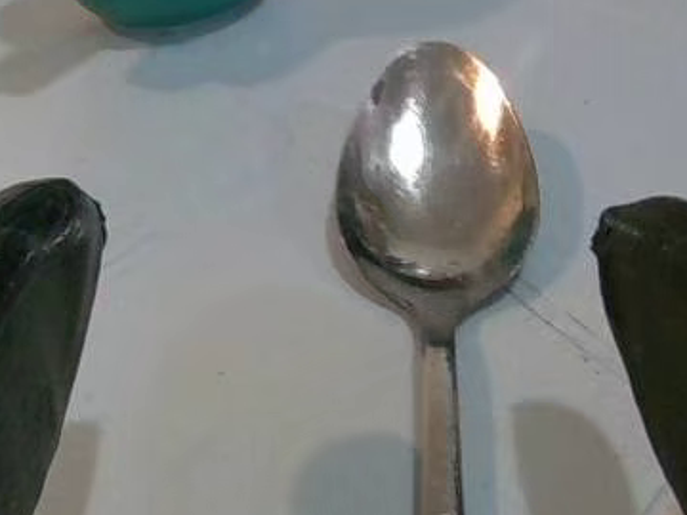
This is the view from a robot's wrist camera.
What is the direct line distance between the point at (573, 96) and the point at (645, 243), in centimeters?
about 11.2 cm

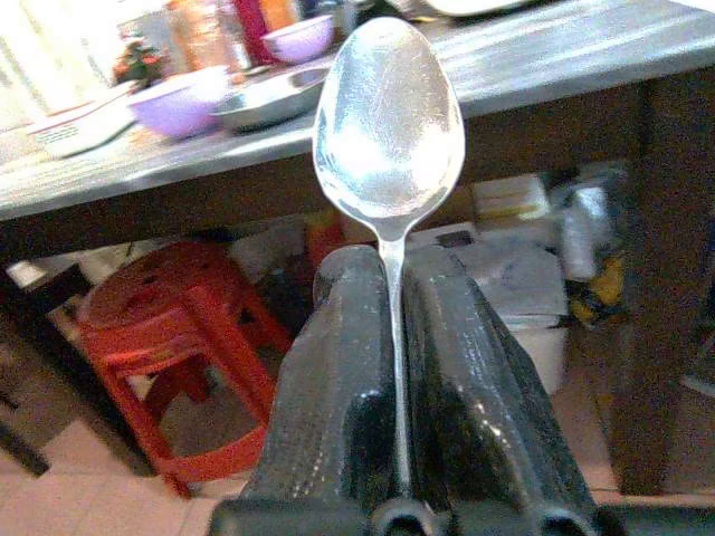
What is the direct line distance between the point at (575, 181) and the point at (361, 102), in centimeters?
about 105.0 cm

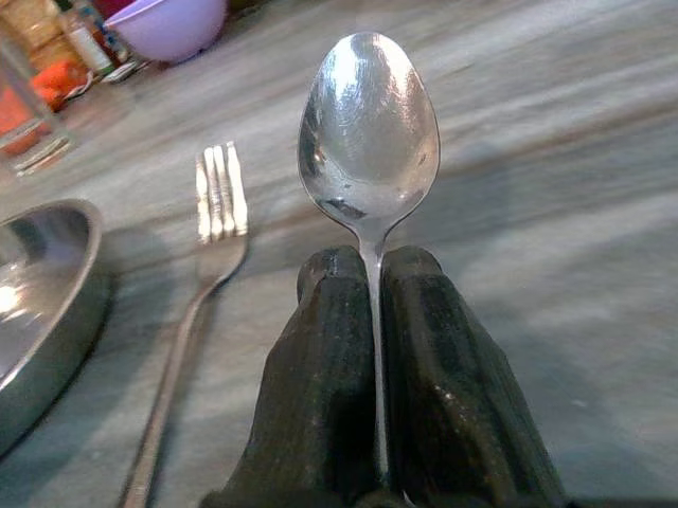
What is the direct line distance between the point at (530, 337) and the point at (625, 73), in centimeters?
about 11.8 cm

